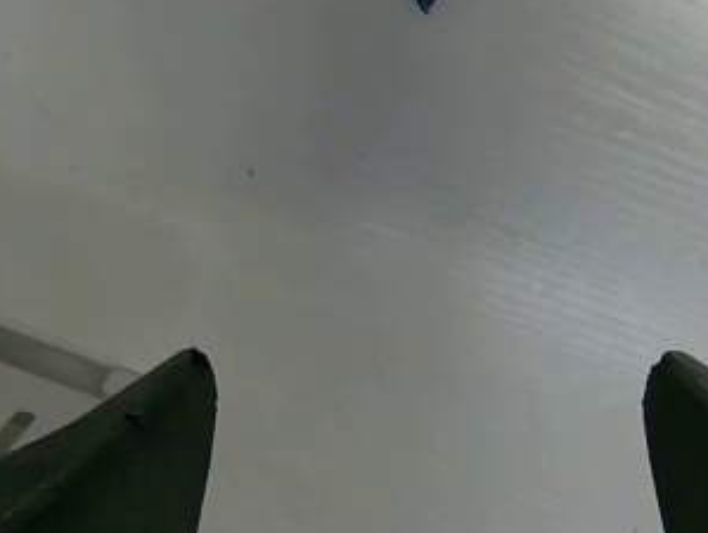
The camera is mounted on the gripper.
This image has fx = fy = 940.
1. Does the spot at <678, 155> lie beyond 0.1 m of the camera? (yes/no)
yes
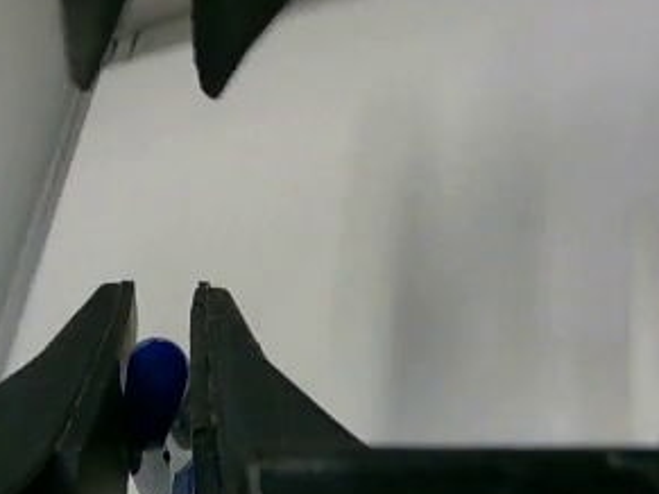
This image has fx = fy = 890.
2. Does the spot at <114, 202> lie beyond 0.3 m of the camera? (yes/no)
yes
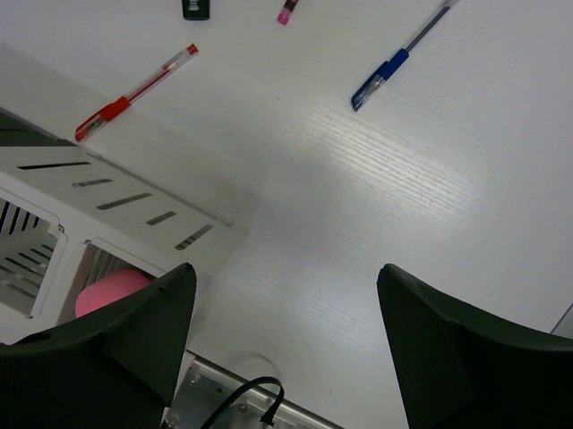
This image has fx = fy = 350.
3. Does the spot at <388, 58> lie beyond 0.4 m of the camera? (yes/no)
no
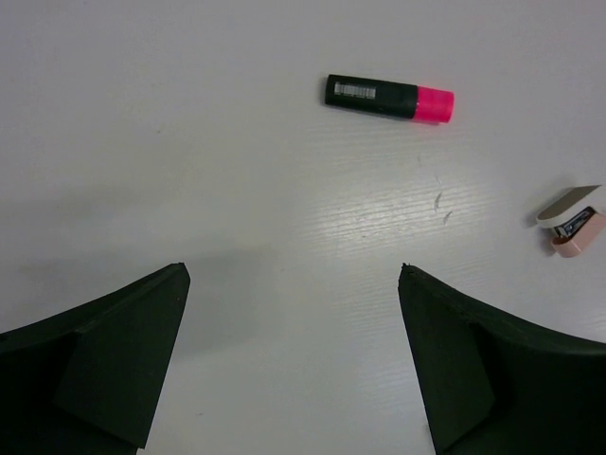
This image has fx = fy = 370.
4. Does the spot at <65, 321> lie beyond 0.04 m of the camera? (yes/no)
yes
